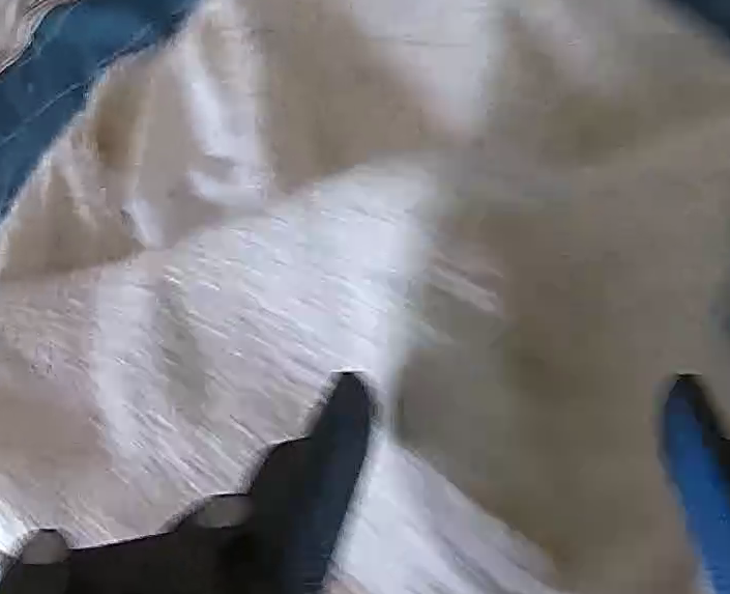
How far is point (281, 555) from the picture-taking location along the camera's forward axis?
0.080 metres

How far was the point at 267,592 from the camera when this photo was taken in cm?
7.6

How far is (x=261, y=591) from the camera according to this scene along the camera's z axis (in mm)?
76

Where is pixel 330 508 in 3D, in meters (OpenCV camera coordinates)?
(-0.007, 0.034, 0.101)

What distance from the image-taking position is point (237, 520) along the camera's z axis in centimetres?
8.5

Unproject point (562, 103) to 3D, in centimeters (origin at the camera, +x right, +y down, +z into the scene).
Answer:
(5.4, -5.4, 16.5)

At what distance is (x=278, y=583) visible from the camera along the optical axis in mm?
77

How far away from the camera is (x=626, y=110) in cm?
15.8

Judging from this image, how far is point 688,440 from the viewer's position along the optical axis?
0.098m

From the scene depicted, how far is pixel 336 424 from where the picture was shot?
0.365 ft

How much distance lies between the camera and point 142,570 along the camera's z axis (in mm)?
78

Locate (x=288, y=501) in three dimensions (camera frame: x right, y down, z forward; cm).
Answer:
(-1.2, 3.0, 8.9)
